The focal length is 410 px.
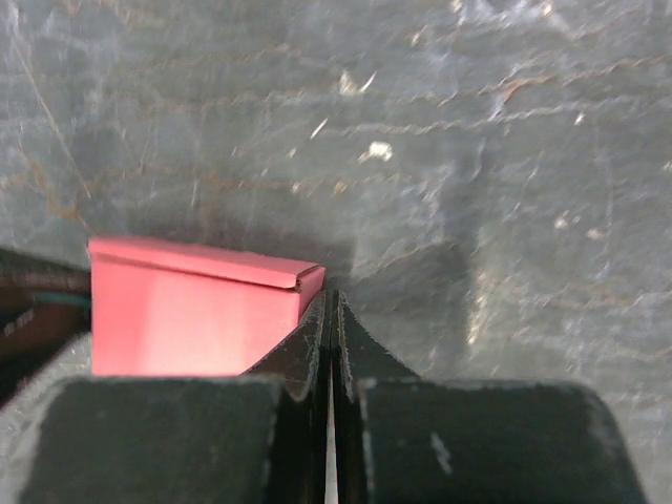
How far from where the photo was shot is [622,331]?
0.134 meters

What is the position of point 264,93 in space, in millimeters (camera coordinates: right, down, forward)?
(-25, -57, 148)

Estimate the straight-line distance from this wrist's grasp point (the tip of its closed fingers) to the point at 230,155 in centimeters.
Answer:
6.6

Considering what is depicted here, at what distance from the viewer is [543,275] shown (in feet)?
0.448

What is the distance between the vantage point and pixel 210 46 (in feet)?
0.490

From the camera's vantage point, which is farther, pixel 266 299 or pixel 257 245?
pixel 257 245

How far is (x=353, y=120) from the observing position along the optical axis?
0.468 feet

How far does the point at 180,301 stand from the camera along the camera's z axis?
0.142 m

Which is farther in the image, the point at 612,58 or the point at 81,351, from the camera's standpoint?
the point at 81,351

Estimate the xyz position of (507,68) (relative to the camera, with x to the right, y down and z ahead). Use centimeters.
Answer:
(5.6, -5.9, 13.0)

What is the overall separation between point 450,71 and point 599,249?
7.5 cm

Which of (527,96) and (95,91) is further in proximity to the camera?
(95,91)

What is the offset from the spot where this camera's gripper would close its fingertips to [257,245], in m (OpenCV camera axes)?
(-0.027, -0.021, 0.007)

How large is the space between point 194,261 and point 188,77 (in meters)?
0.071

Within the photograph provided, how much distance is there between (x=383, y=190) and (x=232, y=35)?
0.079 metres

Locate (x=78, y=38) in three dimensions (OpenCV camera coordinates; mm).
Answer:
(-101, -84, 160)

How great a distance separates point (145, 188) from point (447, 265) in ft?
0.394

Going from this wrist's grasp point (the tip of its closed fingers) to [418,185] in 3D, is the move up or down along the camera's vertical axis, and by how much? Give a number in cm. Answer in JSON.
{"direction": "up", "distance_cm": 4.1}

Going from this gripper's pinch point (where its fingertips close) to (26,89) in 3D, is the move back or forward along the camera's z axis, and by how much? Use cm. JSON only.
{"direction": "forward", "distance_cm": 1.9}

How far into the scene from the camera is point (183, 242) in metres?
0.162

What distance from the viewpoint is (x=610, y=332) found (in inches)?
5.30

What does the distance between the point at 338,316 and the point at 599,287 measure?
87 mm

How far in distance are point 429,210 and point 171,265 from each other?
3.57 inches

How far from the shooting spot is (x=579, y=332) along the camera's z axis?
0.137 m

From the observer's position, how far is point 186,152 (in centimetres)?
15.7
